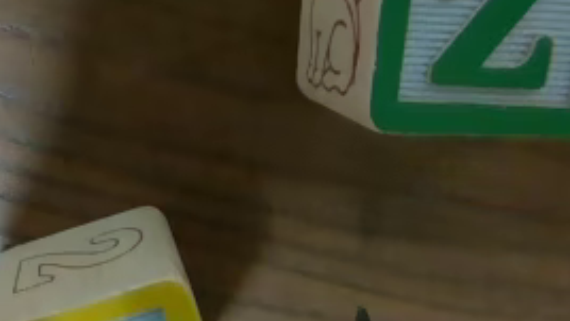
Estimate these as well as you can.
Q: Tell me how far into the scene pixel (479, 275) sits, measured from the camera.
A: 13.8 cm
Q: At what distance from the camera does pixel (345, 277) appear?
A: 13.1 cm
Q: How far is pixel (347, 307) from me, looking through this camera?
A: 13.3 cm
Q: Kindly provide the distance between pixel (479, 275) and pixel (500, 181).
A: 1.8 cm
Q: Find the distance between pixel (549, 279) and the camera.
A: 14.2 cm
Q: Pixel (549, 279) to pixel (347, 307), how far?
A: 3.9 cm
